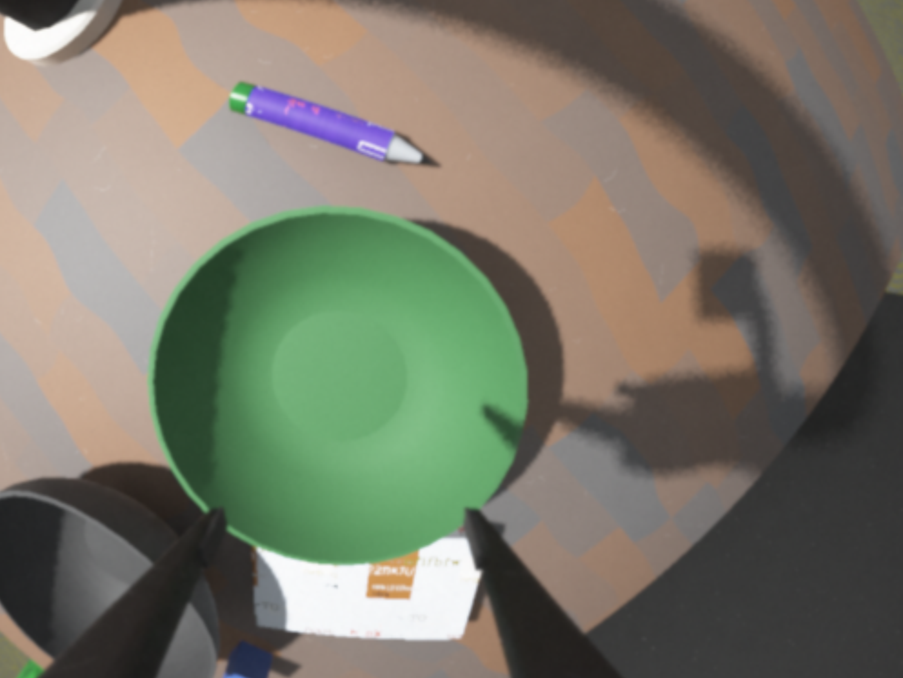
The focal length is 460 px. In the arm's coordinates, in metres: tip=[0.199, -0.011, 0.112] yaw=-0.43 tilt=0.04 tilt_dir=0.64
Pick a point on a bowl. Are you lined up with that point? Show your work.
Bowl: at (337, 386)
Spot straight below the gripper: (357, 358)
Gap right in the image ≈ -0.012 m
Gap up in the image ≈ -0.015 m
Image right, in the arm's axes = (cos(yaw), sin(yaw)) = (cos(-0.43), sin(-0.43)) = (0.909, -0.417)
Image up, in the arm's axes = (-sin(yaw), cos(yaw)) = (0.417, 0.909)
Move = gap right · image right + gap up · image up = -0.012 · (0.909, -0.417) + (-0.015) · (0.417, 0.909) = (-0.017, -0.009) m
New position = tip + move = (0.199, -0.011) + (-0.017, -0.009) = (0.182, -0.020) m
Length of the move = √((-0.017)² + (-0.009)²) = 0.019 m
Lined up (within 0.02 m)? 0.019 < 0.02, so yes
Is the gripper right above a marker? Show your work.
Marker: at (322, 122)
Spot straight below the gripper: (357, 358)
Gap right in the image ≈ -0.016 m
Gap up in the image ≈ 0.120 m
Image right, in the arm's axes = (cos(yaw), sin(yaw)) = (cos(-0.43), sin(-0.43)) = (0.909, -0.417)
Image up, in the arm's axes = (-sin(yaw), cos(yaw)) = (0.417, 0.909)
Move = gap right · image right + gap up · image up = -0.016 · (0.909, -0.417) + 0.120 · (0.417, 0.909) = (0.035, 0.116) m
New position = tip + move = (0.199, -0.011) + (0.035, 0.116) = (0.234, 0.105) m
Length of the move = √(0.035² + 0.116²) = 0.121 m
Lined up (within 0.02 m)? 0.121 ≥ 0.02, so no
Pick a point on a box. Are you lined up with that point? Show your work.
Box: at (369, 593)
Spot straight below the gripper: (357, 358)
Gap right in the image ≈ 0.002 m
Gap up in the image ≈ -0.148 m
Image right, in the arm's axes = (cos(yaw), sin(yaw)) = (cos(-0.43), sin(-0.43)) = (0.909, -0.417)
Image up, in the arm's axes = (-sin(yaw), cos(yaw)) = (0.417, 0.909)
Move = gap right · image right + gap up · image up = 0.002 · (0.909, -0.417) + (-0.148) · (0.417, 0.909) = (-0.060, -0.135) m
New position = tip + move = (0.199, -0.011) + (-0.060, -0.135) = (0.139, -0.146) m
Length of the move = √((-0.060)² + (-0.135)²) = 0.148 m
Lined up (within 0.02 m)? 0.148 ≥ 0.02, so no
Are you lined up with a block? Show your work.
Block: at (248, 669)
Spot straight below the gripper: (357, 358)
Gap right in the image ≈ -0.092 m
Gap up in the image ≈ -0.233 m
Image right, in the arm's axes = (cos(yaw), sin(yaw)) = (cos(-0.43), sin(-0.43)) = (0.909, -0.417)
Image up, in the arm's axes = (-sin(yaw), cos(yaw)) = (0.417, 0.909)
Move = gap right · image right + gap up · image up = -0.092 · (0.909, -0.417) + (-0.233) · (0.417, 0.909) = (-0.181, -0.173) m
New position = tip + move = (0.199, -0.011) + (-0.181, -0.173) = (0.018, -0.184) m
Length of the move = √((-0.181)² + (-0.173)²) = 0.250 m
Lined up (within 0.02 m)? 0.250 ≥ 0.02, so no
